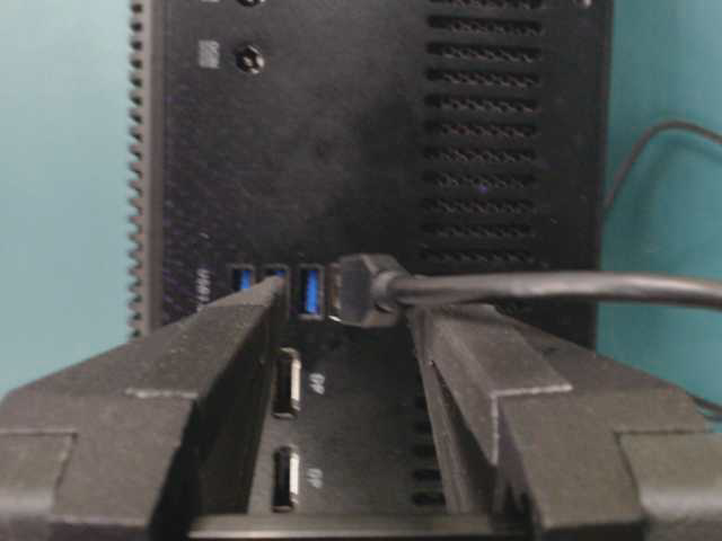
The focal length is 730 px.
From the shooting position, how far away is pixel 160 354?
0.103 m

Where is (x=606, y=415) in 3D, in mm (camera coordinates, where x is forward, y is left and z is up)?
(84, -29, -15)

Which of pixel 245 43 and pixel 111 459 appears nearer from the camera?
pixel 111 459

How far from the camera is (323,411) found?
18.2 centimetres

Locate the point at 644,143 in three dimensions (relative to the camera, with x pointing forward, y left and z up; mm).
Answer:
(390, -153, 73)

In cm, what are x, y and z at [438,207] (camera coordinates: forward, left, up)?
(18.3, -2.0, 1.8)

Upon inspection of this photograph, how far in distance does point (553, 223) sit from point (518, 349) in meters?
0.089

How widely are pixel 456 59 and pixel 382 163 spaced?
1.24 inches

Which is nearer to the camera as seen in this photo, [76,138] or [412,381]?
[412,381]

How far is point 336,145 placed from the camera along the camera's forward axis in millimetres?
176

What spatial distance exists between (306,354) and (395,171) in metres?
0.050

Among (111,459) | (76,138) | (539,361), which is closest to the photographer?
(111,459)

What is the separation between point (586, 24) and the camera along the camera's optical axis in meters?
0.183

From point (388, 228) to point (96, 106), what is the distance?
0.726 feet

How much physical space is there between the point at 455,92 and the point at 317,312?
64 mm

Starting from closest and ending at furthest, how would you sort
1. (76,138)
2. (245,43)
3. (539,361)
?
(539,361) < (245,43) < (76,138)

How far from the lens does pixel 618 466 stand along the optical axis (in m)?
0.077

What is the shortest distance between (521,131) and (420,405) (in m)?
0.074

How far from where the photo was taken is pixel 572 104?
184 mm

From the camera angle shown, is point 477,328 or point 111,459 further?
point 477,328

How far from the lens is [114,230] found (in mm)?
352

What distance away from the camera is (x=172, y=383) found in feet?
0.299

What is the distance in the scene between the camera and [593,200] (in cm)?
18.8
